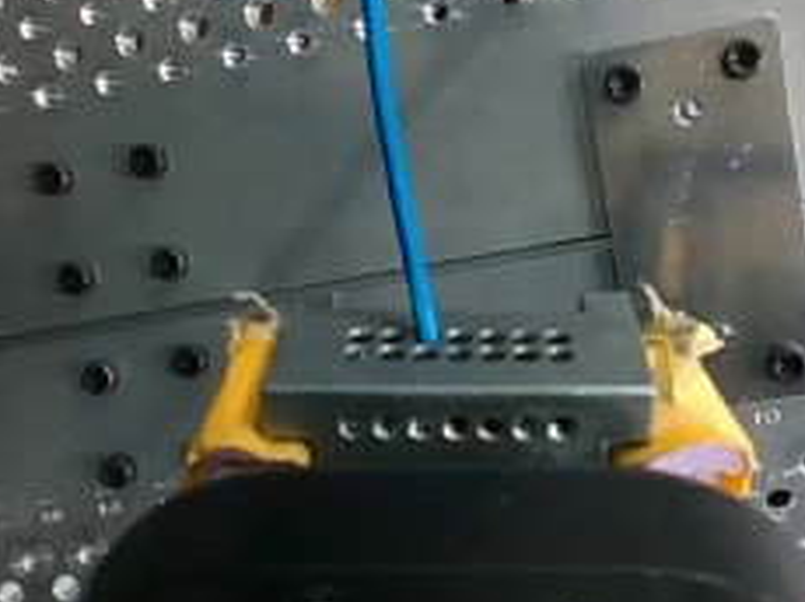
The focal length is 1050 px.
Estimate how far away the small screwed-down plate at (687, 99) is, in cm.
29.2
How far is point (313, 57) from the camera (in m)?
0.307
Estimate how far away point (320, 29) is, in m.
0.307
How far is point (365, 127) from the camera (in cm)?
30.4
